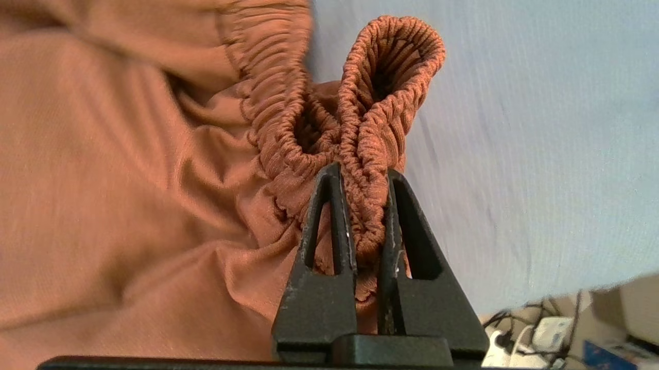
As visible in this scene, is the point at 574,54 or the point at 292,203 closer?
the point at 292,203

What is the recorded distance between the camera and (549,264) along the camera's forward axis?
26.8 cm

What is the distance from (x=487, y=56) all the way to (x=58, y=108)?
10.89 inches

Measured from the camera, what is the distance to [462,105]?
234mm

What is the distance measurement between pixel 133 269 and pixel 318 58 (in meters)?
0.175

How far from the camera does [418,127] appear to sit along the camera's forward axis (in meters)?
0.229

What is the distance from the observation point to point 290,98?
0.564 feet

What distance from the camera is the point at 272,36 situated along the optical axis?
18.5 cm

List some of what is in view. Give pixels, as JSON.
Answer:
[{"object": "gathered elastic waistband", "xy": [370, 124]}]

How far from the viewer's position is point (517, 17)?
9.26 inches

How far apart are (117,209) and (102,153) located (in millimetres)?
35

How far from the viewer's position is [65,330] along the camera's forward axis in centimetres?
19.0

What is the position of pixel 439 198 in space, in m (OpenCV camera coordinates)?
(0.077, 0.009, 0.237)

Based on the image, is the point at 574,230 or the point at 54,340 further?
the point at 574,230

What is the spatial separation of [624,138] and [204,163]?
31.6cm

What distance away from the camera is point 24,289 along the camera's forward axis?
0.186 m

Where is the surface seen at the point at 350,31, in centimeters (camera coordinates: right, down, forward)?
(1.2, -10.2, 21.7)
